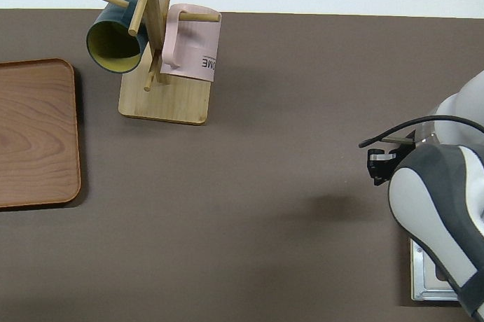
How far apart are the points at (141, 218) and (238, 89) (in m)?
0.30
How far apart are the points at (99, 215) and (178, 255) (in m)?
0.16
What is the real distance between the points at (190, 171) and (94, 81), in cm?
24.5
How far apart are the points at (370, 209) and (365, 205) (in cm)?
1.1
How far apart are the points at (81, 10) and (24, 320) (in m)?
0.58
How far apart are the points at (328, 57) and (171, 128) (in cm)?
31.9
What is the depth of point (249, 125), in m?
0.88
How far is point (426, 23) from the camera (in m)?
0.89
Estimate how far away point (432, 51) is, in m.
0.88
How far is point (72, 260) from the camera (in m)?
0.85
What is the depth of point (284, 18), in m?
0.88
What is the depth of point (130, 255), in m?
0.85
